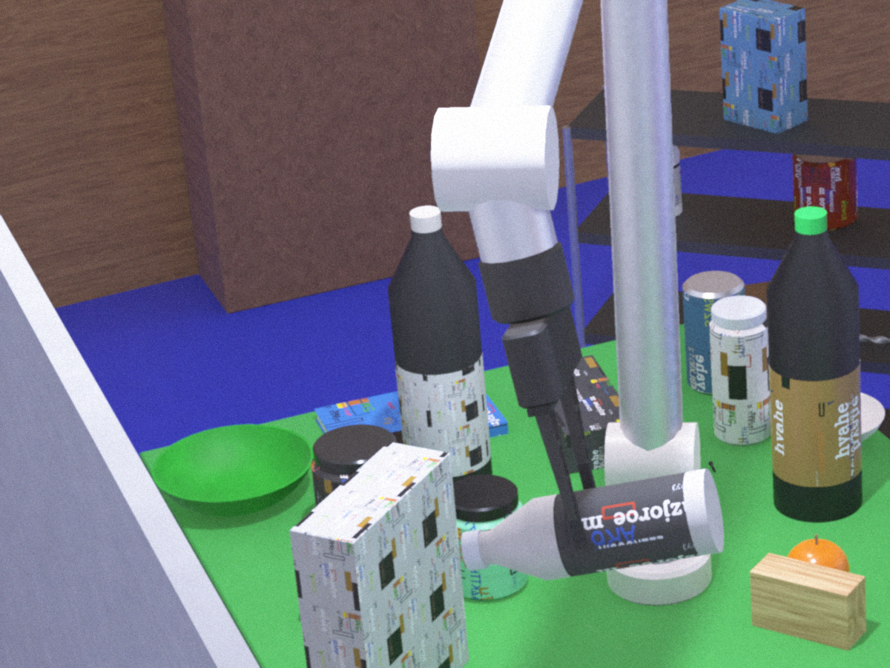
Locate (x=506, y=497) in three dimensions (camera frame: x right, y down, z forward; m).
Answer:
(0.057, 0.153, 2.435)

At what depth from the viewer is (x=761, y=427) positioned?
2.690m

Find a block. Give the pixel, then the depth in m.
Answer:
(808, 601), 2.337 m

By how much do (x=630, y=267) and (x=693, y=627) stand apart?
34.1cm

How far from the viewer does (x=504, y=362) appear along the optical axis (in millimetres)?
4846

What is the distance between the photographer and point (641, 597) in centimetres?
242.7

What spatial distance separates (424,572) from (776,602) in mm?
333

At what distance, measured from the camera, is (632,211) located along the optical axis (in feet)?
7.586

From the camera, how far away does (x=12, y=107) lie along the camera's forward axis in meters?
5.053

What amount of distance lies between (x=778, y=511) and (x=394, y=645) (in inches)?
19.98

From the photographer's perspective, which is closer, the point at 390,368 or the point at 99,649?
the point at 99,649

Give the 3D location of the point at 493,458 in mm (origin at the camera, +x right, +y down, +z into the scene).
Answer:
(51, 130, 2724)

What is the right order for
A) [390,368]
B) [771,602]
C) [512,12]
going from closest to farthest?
[512,12] < [771,602] < [390,368]

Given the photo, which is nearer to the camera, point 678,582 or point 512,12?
point 512,12

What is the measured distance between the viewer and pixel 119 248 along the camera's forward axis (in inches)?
206.72

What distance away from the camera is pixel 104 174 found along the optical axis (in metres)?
5.179

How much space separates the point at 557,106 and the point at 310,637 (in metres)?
3.400

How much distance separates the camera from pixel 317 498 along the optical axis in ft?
8.371

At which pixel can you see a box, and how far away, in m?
[383,567], 2.205 m
